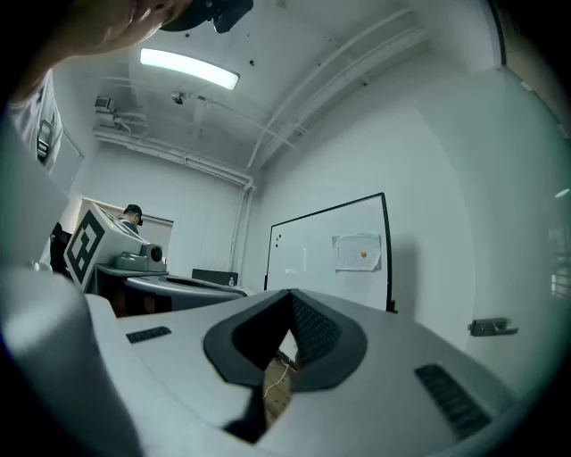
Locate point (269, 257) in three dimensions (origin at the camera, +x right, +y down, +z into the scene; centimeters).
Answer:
(-18.4, 34.2, 142.6)

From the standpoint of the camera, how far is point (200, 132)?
7.030ft

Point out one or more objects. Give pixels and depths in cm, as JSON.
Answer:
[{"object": "paper", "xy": [359, 252], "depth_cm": 69.2}]

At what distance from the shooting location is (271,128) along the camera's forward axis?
2.086 m

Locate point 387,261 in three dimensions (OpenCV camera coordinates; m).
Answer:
(0.493, 0.177, 0.559)

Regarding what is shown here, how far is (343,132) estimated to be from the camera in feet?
4.488

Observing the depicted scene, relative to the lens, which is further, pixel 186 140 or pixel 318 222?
pixel 186 140

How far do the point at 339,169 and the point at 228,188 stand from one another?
2144mm

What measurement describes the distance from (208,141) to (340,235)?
117.87 inches

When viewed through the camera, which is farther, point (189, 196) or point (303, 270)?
point (189, 196)

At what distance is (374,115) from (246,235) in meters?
2.695

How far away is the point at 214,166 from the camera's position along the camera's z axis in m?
2.172

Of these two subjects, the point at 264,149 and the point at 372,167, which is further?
the point at 264,149

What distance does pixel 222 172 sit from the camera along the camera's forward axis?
2.319m

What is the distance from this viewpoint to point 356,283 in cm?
66.2

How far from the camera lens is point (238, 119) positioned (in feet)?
6.614

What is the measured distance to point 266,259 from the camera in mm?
2027

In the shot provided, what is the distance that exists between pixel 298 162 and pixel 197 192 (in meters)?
1.883
